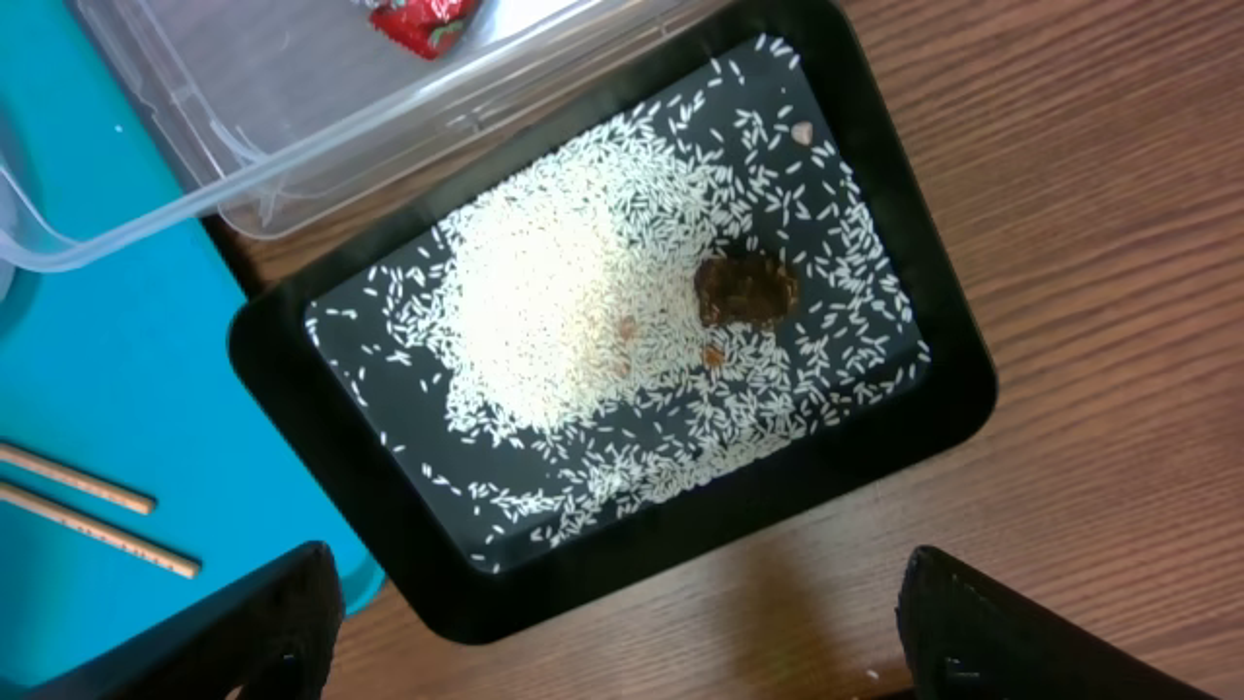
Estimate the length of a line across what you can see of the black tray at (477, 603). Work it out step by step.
True span ≈ 27.3 cm
Opposite edges: (308, 463), (919, 191)
Apparent span = sqrt((919 - 308)^2 + (463 - 191)^2) = 669 px
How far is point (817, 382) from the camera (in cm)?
28.7
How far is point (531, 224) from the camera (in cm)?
27.2
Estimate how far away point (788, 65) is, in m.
0.247
